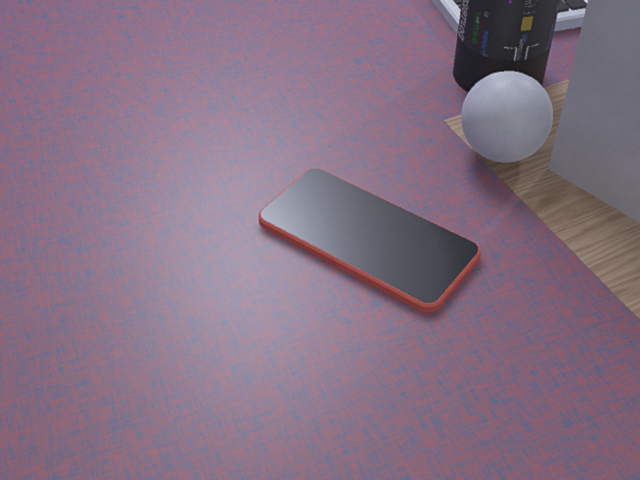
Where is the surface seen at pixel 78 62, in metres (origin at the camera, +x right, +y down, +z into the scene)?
(-0.206, -0.152, 0.790)

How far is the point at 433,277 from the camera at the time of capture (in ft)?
1.983

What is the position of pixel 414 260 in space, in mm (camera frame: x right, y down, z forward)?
(63, 14, 615)

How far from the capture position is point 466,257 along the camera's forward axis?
61.8 cm

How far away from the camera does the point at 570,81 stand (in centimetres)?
63.7

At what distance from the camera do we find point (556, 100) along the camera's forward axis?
75.5cm

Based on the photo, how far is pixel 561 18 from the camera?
0.819 metres

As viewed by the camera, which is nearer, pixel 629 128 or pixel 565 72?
pixel 629 128

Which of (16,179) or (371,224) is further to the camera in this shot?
(16,179)

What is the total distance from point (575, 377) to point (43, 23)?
562 millimetres

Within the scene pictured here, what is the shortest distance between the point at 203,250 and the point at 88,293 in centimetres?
8.2

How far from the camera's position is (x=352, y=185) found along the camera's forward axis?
668 millimetres

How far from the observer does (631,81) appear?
1.967ft

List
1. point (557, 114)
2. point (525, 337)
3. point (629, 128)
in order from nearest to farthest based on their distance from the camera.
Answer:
point (525, 337) → point (629, 128) → point (557, 114)

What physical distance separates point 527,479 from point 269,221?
246 mm

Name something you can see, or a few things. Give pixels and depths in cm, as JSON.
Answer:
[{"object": "phone", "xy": [371, 238], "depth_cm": 63.0}]

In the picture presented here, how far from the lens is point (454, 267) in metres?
0.611

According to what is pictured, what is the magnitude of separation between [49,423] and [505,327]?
0.928 ft
